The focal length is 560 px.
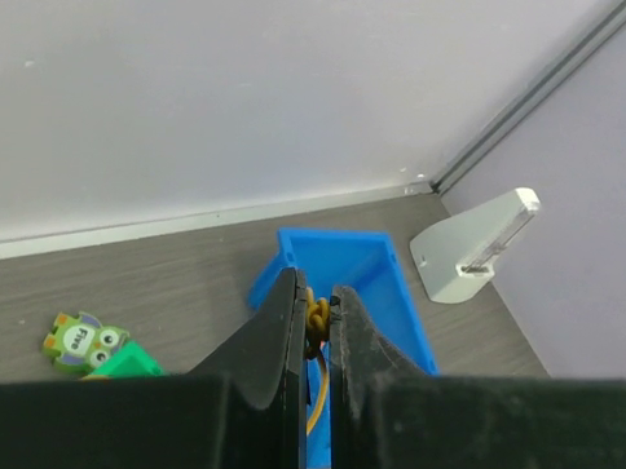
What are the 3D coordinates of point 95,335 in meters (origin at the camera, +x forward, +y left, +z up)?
(0.550, 0.211, -0.097)

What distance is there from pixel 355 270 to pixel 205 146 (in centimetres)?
24.4

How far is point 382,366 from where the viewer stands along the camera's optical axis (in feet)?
0.28

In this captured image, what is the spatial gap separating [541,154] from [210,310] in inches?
22.56

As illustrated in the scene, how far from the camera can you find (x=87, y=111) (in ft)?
1.59

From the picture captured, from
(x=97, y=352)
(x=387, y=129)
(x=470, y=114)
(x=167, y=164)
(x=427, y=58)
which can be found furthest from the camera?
(x=470, y=114)

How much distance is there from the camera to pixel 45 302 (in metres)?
0.56

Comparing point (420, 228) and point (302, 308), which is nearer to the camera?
point (302, 308)

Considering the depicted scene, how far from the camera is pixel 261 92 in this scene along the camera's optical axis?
0.57 meters

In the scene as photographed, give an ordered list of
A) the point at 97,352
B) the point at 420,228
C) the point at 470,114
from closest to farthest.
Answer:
the point at 97,352 < the point at 470,114 < the point at 420,228

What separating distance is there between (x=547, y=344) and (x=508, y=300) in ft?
0.30

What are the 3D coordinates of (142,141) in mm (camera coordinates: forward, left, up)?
(550, 166, 91)

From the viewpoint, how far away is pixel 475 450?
32 mm

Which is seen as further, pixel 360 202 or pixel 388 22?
pixel 360 202

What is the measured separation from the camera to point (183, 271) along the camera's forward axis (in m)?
0.66

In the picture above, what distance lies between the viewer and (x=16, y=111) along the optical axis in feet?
1.47

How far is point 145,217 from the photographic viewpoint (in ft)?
2.20

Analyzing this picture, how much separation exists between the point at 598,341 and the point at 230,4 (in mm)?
733

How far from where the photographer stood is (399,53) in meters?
0.62

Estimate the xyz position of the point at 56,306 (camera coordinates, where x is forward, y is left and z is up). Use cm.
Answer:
(56.7, 25.6, -7.2)

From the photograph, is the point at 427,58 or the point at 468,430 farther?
the point at 427,58

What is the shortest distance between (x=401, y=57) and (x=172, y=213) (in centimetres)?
33.0

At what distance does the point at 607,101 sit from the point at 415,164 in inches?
11.63
